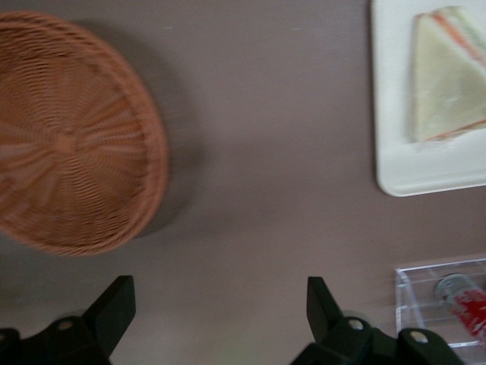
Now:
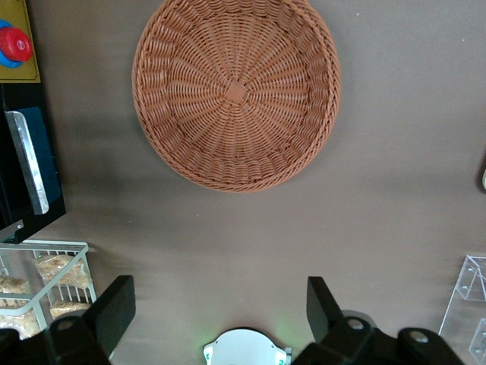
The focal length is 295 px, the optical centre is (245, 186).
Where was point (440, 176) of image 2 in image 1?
[331, 186]
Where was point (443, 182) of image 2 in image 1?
[336, 192]
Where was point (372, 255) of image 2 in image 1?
[289, 290]
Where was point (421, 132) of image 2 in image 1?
[290, 141]
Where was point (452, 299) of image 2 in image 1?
[400, 322]
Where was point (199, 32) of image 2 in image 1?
[1, 87]
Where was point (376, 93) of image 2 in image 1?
[221, 109]
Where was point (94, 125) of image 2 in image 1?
out of view
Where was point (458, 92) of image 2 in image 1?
[312, 88]
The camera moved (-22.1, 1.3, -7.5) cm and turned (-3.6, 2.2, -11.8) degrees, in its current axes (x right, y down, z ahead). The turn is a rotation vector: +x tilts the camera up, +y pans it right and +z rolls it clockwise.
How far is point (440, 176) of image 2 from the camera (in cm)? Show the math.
Match in image 1: (331, 186)
Lens distortion: small
Corrected for the turn = (331, 186) rotated by (3.6, -2.2, 11.8) degrees = (319, 184)
Disparity in x = 319 − 440 = -121 px
Pixels from centre = 319 − 245 = 74 px
Depth = (focal length × move right − pixels from centre × move ahead) / disparity = (295 × (-22.1) − 74 × (-7.5)) / (-121) = (-6519.5 − (-555)) / (-121) = -5964.5 / (-121) = 49.3 cm
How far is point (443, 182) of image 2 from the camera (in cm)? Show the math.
Match in image 1: (336, 192)
Lens distortion: small
Corrected for the turn = (336, 192) rotated by (3.6, -2.2, 11.8) degrees = (322, 191)
Disparity in x = 322 − 443 = -121 px
Pixels from centre = 322 − 245 = 77 px
Depth = (focal length × move right − pixels from centre × move ahead) / disparity = (295 × (-22.1) − 77 × (-7.5)) / (-121) = (-6519.5 − (-577.5)) / (-121) = -5942 / (-121) = 49.1 cm
